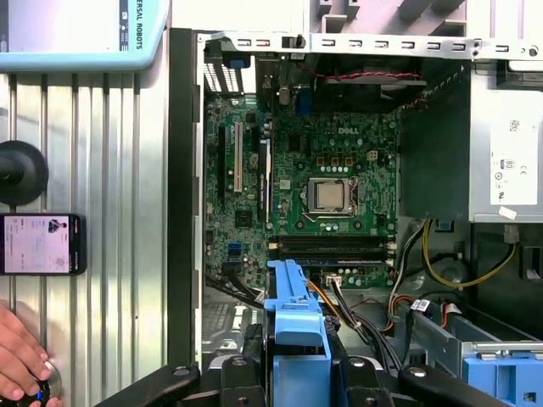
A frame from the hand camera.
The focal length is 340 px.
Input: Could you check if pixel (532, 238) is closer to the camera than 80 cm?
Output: Yep
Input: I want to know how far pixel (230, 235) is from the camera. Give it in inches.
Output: 16.7 in
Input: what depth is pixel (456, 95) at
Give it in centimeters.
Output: 31.3 cm
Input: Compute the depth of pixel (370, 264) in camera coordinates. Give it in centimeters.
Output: 42.5 cm
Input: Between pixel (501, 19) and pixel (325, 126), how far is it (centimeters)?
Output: 28.8 cm
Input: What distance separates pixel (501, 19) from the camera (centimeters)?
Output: 45.2 cm
